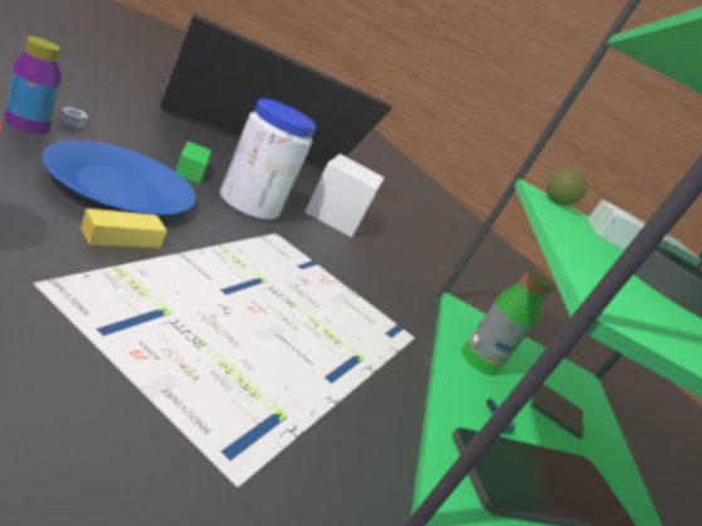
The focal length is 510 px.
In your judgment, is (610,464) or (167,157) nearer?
(610,464)

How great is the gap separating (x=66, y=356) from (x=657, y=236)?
1.120 ft

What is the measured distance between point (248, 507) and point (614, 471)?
38.0 centimetres

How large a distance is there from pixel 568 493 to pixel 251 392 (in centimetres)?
27.1

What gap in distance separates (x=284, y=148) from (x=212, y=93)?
0.27 m

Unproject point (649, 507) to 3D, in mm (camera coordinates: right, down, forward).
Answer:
(274, 225, 469)

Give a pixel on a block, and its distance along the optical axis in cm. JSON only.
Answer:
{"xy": [123, 228], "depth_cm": 44.0}

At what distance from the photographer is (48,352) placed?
1.040 ft

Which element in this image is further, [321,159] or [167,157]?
[321,159]

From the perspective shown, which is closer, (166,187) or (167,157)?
(166,187)

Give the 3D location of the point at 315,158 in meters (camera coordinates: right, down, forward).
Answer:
(-0.066, -0.190, 0.917)

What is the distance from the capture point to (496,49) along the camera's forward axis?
2.54m

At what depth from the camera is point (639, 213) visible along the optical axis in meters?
2.47

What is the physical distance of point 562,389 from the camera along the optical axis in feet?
1.96

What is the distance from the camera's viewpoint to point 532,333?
2.404 ft

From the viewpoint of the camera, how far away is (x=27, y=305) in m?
0.34

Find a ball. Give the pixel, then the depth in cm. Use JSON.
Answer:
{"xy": [566, 187], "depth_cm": 54.5}

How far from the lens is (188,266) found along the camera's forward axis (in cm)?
47.1

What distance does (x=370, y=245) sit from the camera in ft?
2.41
